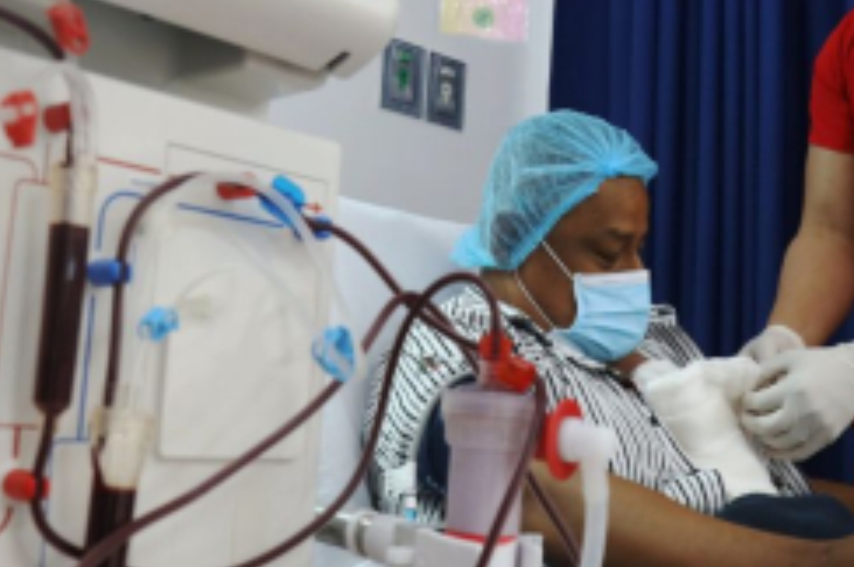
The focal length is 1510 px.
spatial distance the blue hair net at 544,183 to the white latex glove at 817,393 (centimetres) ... 36
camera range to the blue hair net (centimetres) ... 163
